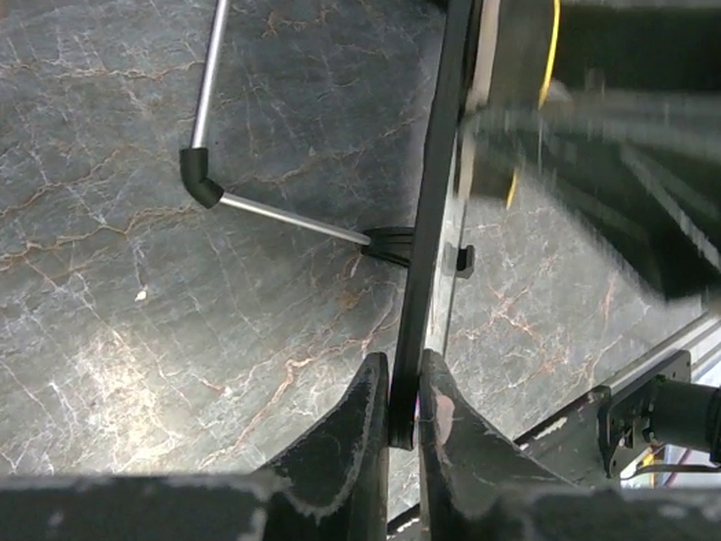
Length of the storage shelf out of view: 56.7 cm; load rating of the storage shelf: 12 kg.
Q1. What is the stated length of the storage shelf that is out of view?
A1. The stated length of the storage shelf is 56.7 cm.

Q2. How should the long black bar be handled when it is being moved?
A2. It should be gripped firmly and moved slowly, so that its far end does not swing into nearby objects.

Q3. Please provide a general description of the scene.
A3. Two dark gripper fingers at the bottom of the view close around the end of a long black bar, above a grey marbled surface with pale and brownish veins. A bent silver rod with a black elbow joint lies to the left of the bar. Blurred dark shapes, a yellow strand and some black mechanical parts appear on the right.

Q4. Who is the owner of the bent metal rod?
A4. The owner of the bent metal rod cannot be determined from the photo.

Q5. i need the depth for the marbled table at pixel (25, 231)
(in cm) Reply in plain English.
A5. Roughly 21.8 centimeters from the viewpoint.

